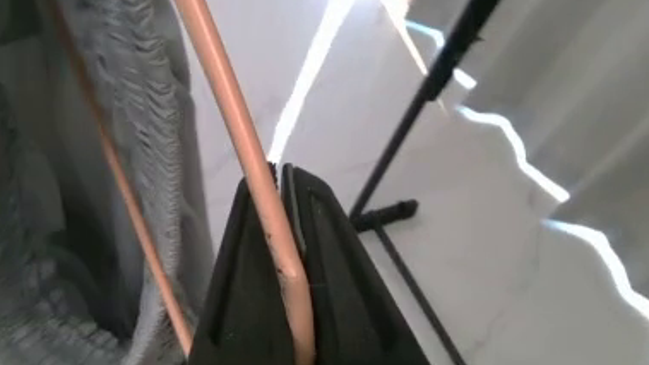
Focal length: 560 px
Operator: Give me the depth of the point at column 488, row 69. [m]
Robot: Depth: 1.665 meters.
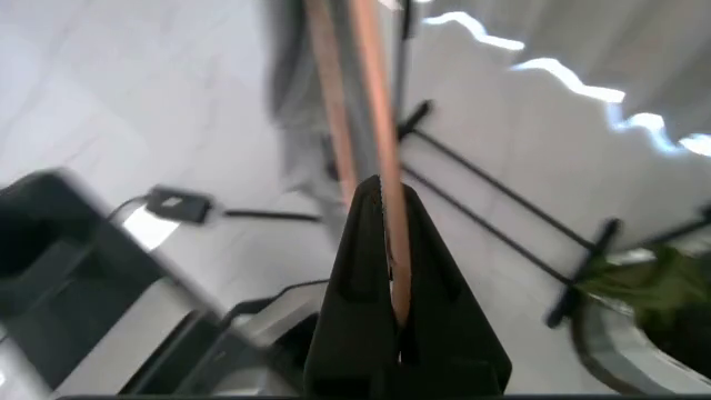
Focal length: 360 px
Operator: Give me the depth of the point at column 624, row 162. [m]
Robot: Depth: 1.194 meters.
